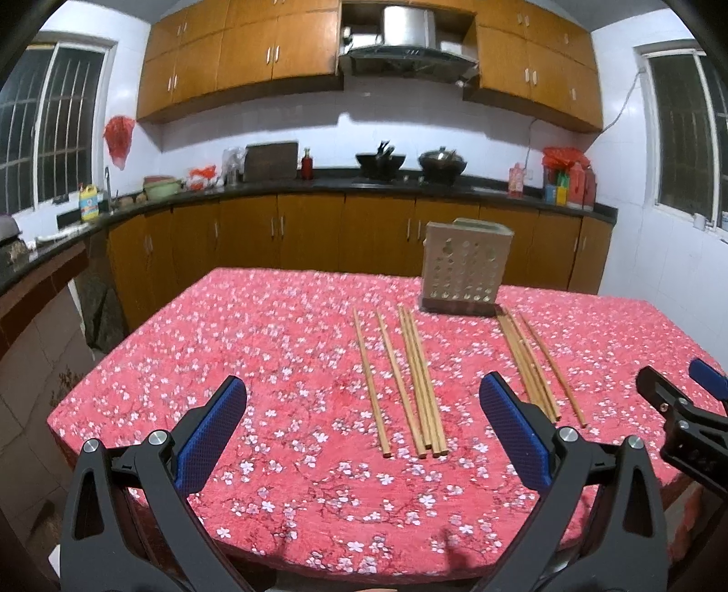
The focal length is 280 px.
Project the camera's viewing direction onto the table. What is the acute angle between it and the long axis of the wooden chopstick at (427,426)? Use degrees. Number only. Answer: 1
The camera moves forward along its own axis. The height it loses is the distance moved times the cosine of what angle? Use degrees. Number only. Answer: 64
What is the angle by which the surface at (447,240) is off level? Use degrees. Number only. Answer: 83
